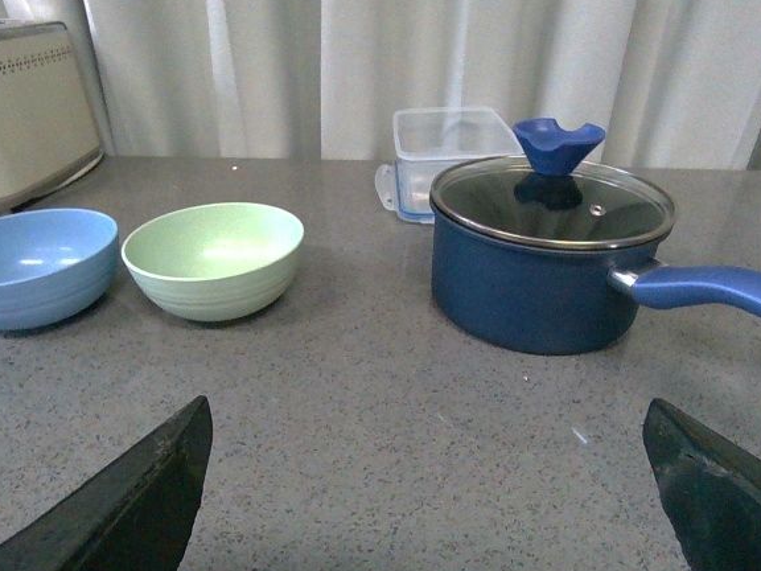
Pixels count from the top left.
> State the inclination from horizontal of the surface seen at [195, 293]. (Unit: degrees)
78
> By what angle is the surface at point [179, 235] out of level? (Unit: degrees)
65
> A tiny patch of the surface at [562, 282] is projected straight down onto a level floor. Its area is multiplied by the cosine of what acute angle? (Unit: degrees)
85
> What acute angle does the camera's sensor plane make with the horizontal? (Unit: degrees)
60
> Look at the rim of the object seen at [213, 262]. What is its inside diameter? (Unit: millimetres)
128
